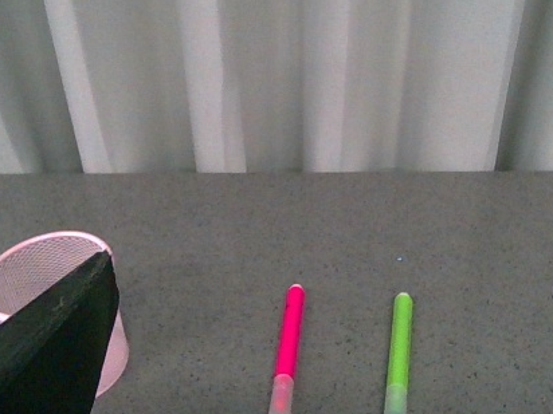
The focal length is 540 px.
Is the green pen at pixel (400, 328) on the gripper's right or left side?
right
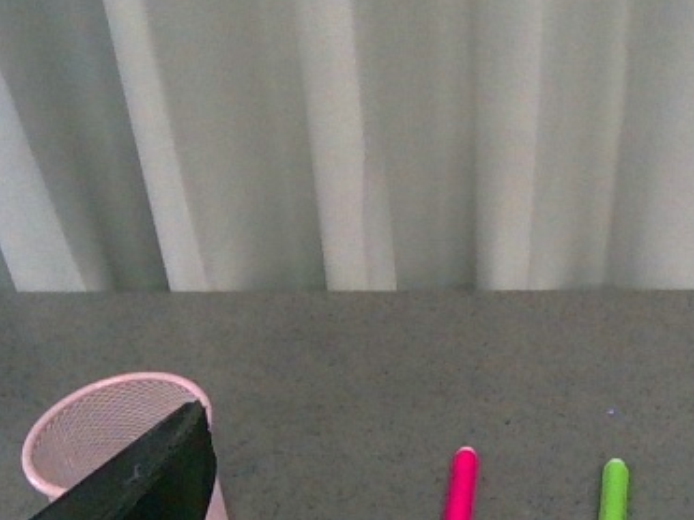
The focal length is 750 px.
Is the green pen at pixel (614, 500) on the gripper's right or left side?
right
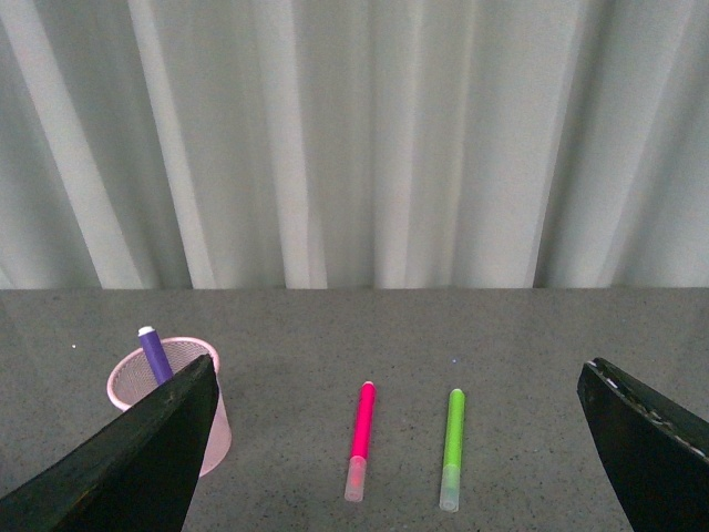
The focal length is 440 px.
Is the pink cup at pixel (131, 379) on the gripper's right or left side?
left
